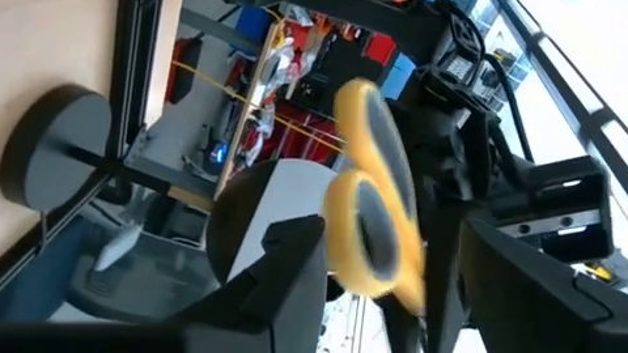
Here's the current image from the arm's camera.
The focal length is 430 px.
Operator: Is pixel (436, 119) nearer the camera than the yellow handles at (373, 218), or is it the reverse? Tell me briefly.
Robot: The yellow handles at (373, 218) sits closer.
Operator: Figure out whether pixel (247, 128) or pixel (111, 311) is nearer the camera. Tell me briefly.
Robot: The nearer one is pixel (111, 311).
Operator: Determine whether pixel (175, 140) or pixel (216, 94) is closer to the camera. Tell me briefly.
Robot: Pixel (175, 140) is nearer the lens.
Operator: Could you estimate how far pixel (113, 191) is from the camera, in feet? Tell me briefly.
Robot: Depth: 2.3 ft.
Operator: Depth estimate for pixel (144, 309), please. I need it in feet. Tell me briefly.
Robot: Looks like 6.4 ft.
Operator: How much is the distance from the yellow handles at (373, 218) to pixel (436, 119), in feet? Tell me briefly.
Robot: Roughly 0.6 ft in a straight line.
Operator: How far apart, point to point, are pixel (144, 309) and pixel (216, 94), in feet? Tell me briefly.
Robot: approx 10.0 ft
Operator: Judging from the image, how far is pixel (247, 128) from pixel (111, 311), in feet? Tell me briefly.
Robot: Roughly 3.8 ft.
